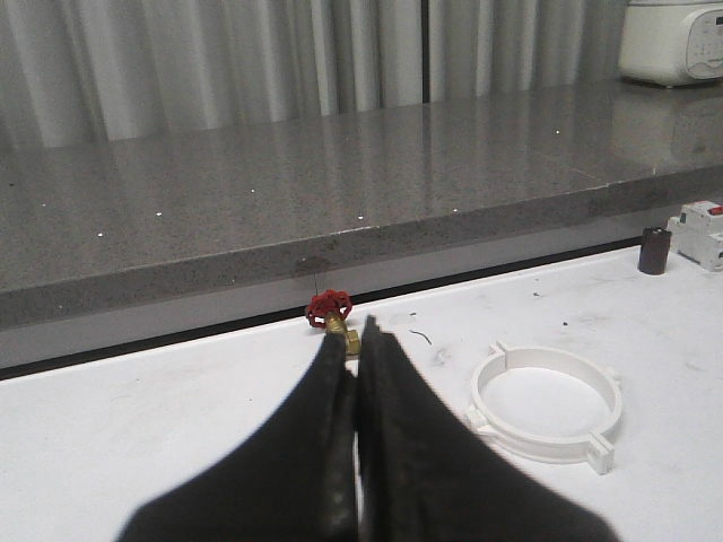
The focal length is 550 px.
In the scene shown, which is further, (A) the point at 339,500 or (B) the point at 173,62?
(B) the point at 173,62

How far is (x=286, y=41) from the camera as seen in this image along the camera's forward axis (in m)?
1.172

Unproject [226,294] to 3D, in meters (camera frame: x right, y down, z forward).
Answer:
(-0.149, 0.053, 0.607)

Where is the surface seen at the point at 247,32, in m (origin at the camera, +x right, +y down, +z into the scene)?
(-0.235, -0.439, 1.144)

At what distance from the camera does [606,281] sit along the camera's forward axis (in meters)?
0.660

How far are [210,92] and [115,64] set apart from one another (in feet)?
0.598

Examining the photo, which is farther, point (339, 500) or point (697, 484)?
point (697, 484)

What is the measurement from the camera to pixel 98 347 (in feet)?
1.950

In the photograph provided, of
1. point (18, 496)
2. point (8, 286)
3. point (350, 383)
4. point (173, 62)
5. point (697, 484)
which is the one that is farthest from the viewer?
point (173, 62)

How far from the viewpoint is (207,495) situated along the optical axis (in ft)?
0.205

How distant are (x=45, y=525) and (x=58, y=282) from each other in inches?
9.18

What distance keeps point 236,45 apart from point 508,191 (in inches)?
29.16

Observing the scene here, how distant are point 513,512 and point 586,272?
2.214 ft

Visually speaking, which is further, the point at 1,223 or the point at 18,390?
the point at 1,223

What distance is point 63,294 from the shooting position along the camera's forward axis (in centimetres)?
55.6

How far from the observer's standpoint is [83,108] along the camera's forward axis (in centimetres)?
111.8

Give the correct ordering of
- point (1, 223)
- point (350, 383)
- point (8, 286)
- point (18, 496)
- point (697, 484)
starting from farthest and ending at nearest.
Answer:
point (1, 223) > point (8, 286) > point (18, 496) > point (697, 484) > point (350, 383)

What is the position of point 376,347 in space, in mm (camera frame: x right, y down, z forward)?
(3, 20, 111)

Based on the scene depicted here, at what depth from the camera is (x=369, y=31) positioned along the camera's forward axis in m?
1.208

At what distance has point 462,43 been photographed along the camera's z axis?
4.249ft

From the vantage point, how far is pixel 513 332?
58.0cm

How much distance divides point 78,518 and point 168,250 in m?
0.274

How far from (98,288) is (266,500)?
56.4 cm
